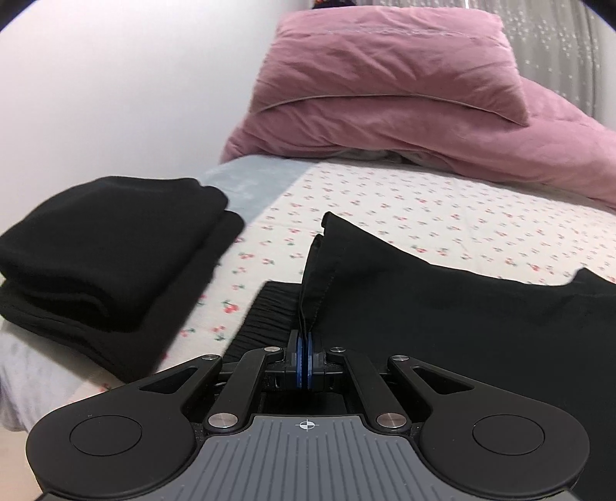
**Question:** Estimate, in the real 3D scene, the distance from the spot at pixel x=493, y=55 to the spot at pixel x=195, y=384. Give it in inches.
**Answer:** They're about 28 inches apart.

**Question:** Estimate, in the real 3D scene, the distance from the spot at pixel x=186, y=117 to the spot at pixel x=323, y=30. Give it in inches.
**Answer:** They're about 32 inches apart.

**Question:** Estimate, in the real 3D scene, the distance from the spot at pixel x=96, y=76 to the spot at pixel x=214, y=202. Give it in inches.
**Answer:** They're about 37 inches apart.

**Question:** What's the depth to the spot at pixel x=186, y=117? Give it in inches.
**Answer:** 42 inches from the camera.

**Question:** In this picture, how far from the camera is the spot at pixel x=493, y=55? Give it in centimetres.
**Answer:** Somewhere near 39 centimetres.

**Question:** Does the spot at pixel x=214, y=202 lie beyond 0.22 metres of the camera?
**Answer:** yep

